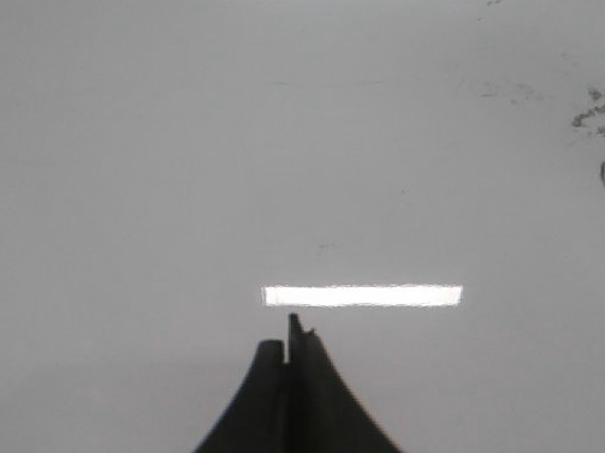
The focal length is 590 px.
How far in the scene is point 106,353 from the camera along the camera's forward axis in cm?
32.3

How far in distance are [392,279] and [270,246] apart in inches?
2.75

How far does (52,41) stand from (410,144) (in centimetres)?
21.5

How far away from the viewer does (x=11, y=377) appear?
32.1 centimetres

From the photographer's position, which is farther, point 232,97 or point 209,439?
point 232,97

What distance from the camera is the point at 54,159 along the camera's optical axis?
13.18 inches

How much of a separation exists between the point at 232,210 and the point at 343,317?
3.36 inches

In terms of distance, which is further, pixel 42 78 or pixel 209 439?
pixel 42 78

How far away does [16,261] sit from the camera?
1.078 ft

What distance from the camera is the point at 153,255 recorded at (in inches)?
12.95

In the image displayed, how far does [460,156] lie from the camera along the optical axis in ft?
1.087

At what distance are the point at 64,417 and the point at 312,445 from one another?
0.930ft

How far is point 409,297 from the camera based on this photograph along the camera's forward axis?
32.6 cm

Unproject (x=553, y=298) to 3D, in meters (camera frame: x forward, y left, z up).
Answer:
(0.321, -0.133, -0.038)

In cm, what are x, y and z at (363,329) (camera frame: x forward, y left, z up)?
(32.5, -3.3, -5.6)

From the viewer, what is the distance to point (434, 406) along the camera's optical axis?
321mm

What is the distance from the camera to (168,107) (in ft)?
1.104

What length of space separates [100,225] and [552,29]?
0.904ft

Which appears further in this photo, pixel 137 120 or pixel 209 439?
pixel 137 120

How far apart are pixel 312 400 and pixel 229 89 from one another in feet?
0.897

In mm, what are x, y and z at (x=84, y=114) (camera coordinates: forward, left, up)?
(337, 125, 64)
